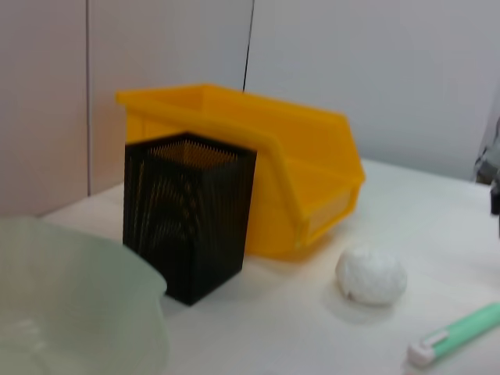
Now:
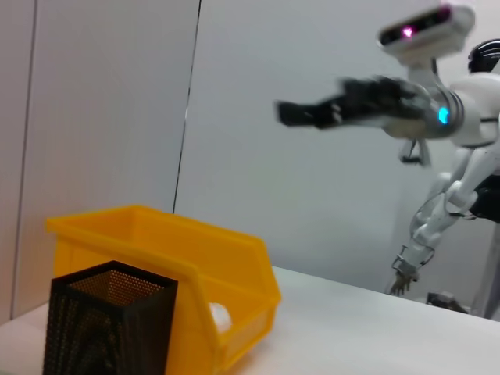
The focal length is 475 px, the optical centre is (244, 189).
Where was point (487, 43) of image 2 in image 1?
out of view
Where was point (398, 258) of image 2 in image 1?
[479, 159]
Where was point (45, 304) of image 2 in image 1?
[121, 183]
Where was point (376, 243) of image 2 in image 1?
[468, 129]
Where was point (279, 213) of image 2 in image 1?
[357, 99]
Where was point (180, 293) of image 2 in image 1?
[258, 164]
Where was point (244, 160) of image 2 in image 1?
[320, 39]
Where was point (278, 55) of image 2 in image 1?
out of view
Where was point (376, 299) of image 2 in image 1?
[465, 188]
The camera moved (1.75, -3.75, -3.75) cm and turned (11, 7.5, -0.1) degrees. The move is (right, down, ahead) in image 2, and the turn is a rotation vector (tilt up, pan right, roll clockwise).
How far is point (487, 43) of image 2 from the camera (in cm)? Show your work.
Same point in image 1: out of view, so can't triangulate
Depth ≈ 179.3 cm
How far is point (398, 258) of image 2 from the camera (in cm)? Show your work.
Same point in image 1: (479, 159)
Lens distortion: small
Without the rotation = (479, 159) rotated by (-11, -7.5, 0.1) degrees = (407, 250)
Shift in x = 407 − 398 = 9 px, too small to triangulate
Depth ≈ 190.9 cm
